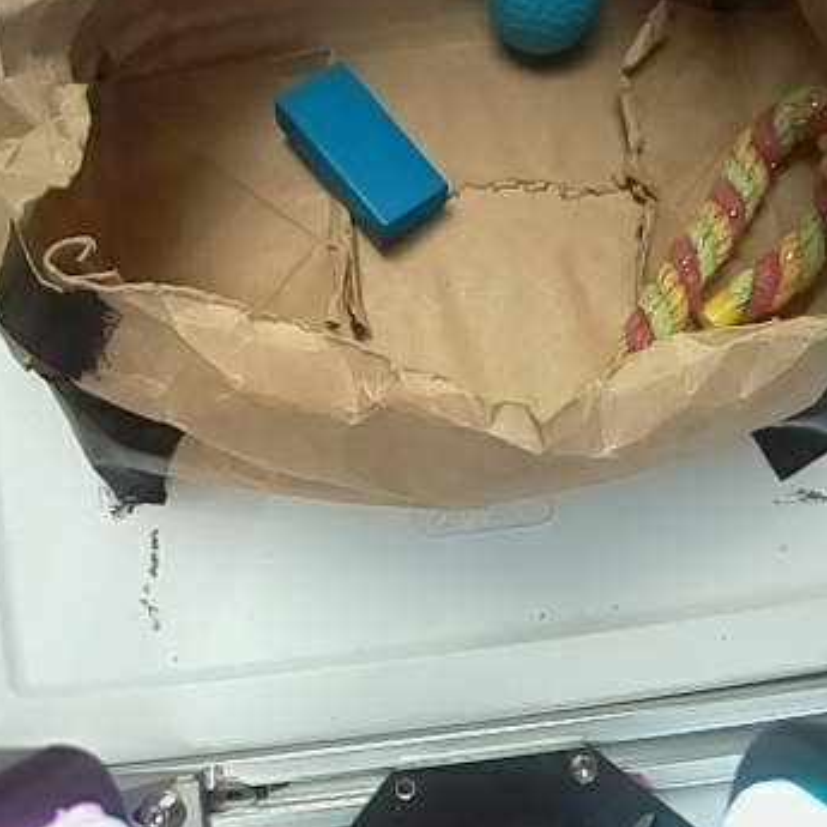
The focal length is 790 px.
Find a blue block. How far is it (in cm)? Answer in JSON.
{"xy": [341, 133], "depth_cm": 27.1}
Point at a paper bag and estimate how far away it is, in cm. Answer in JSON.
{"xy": [154, 248], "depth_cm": 28.8}
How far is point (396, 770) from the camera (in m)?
0.27
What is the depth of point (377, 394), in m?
0.15
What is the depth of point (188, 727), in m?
0.28
